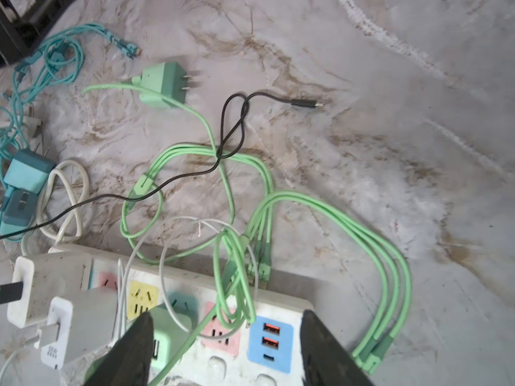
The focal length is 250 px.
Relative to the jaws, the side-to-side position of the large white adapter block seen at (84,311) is 13cm left.
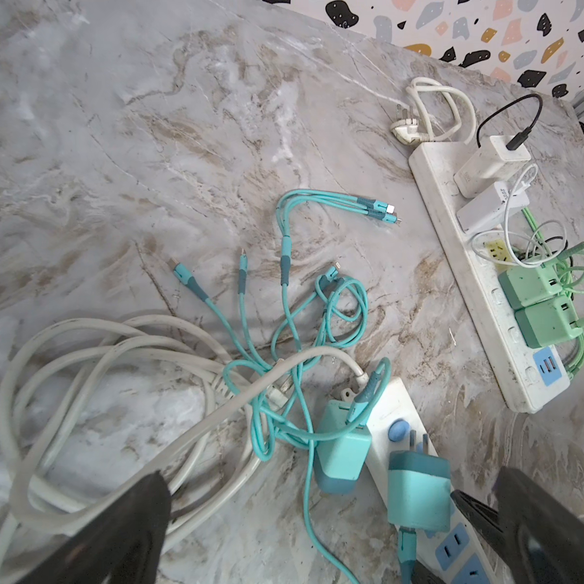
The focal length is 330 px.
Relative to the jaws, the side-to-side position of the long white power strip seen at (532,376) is 21cm right.
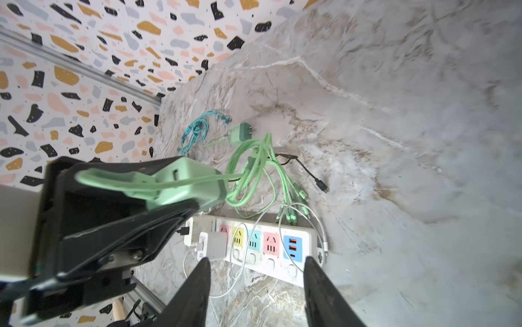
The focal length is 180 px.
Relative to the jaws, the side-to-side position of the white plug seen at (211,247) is 9cm left.
